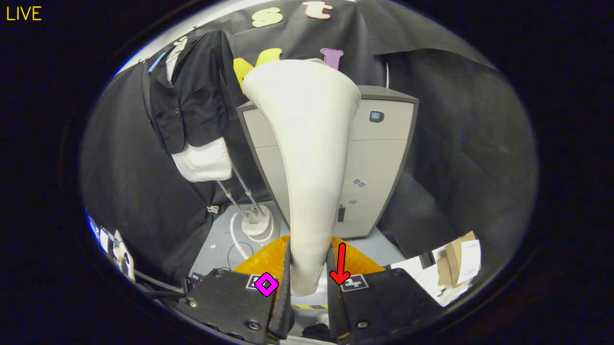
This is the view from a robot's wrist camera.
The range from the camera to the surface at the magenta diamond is 5.5 cm.
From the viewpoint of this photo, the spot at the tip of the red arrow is 6.1 cm away.
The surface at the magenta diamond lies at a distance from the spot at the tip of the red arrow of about 3.8 cm.
